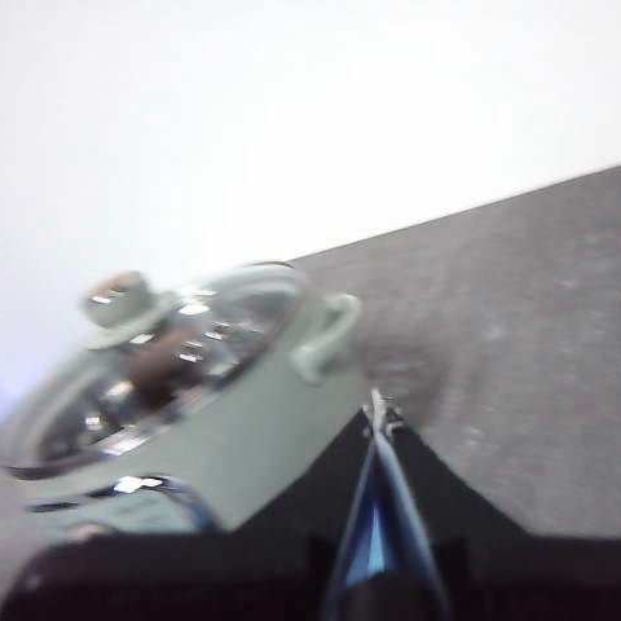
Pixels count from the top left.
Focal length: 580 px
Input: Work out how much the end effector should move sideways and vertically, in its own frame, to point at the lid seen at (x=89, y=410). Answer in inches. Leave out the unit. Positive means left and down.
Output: (9.1, 6.9)
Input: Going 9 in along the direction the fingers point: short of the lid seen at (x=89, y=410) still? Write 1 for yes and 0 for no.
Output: 1
